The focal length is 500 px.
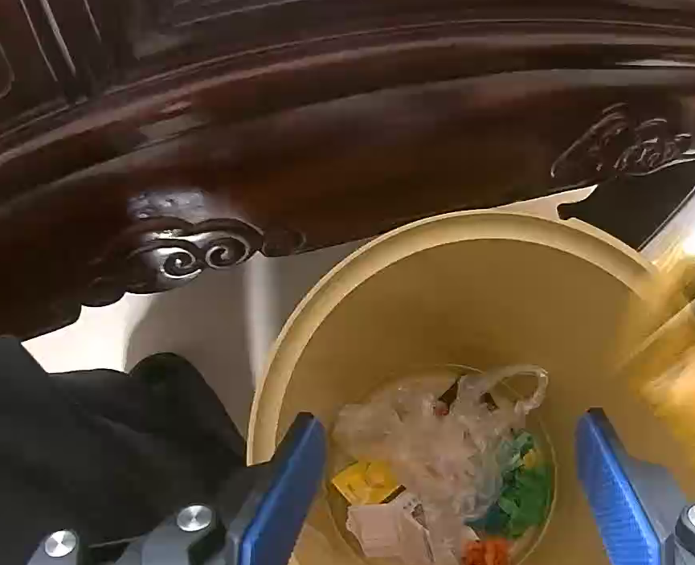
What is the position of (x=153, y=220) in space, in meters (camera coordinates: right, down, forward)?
(-0.097, -0.030, 0.231)

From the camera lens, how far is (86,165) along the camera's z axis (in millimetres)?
193

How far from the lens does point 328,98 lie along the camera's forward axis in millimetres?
208

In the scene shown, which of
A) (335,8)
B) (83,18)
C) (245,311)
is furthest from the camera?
(245,311)

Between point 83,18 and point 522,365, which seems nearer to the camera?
point 83,18

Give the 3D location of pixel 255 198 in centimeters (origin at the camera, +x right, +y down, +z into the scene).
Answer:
(-4.6, -4.1, 24.2)

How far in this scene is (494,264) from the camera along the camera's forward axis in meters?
0.301

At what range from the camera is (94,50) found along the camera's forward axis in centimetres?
15.6

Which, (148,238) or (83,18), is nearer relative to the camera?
(83,18)

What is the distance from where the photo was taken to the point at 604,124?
0.262m

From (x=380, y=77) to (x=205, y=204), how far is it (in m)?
0.102

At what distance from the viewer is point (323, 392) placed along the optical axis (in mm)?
325

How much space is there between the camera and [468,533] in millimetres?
412

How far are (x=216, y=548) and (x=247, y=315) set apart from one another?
0.471m

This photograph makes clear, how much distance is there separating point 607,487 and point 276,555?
0.068 metres

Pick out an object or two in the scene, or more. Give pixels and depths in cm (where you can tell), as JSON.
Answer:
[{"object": "dark carved wooden table", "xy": [369, 2], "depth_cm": 17.6}, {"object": "crumpled clear plastic bag", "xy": [441, 444]}, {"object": "round tan plastic waste bin", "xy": [417, 291], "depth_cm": 31.4}]

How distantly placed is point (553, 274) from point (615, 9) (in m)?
0.172

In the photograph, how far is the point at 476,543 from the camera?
40.3cm
